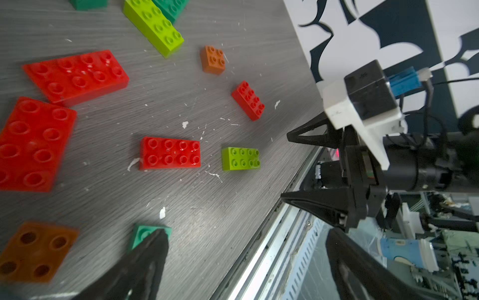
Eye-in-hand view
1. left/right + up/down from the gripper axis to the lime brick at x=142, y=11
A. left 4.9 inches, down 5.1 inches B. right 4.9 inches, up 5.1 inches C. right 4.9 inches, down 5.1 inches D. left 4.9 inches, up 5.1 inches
D. left 4.9 inches, up 5.1 inches
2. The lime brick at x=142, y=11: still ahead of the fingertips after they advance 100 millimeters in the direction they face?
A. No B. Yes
B. Yes
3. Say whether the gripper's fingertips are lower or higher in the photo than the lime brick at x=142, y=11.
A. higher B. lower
B. lower
